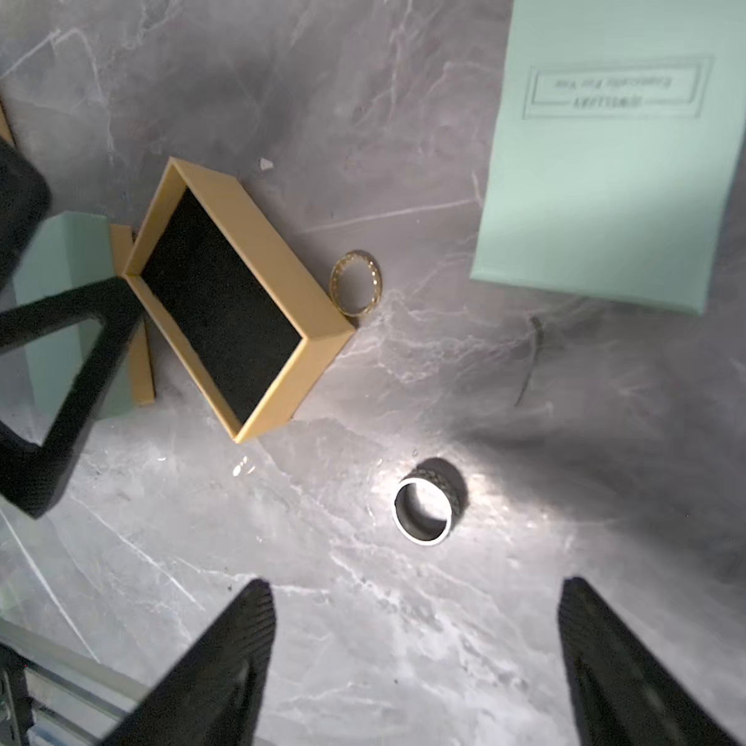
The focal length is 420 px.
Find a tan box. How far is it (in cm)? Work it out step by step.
Pixel: (255, 330)
Opposite edges: (167, 338), (286, 245)
Size in pixels = sqrt((286 - 167)**2 + (338 - 245)**2) = 151 px
True size ~ 5.4 cm
Depth = focal length * true size / size in pixels = 420 * 5.4 / 151 = 15.0 cm
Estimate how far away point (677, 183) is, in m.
0.09
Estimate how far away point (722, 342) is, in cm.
9.7
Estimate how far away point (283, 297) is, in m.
0.13
